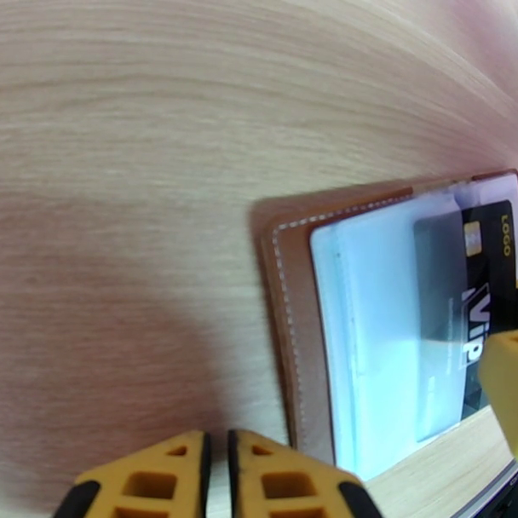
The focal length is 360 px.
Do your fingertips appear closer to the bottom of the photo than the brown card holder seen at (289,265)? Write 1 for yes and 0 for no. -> 1.
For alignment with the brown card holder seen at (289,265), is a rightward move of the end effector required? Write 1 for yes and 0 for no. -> 1
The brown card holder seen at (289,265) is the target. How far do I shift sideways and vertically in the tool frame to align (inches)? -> Move the gripper 0.7 inches to the right and 1.7 inches up.
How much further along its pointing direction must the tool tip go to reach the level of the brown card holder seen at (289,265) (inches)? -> Still 0.9 inches.
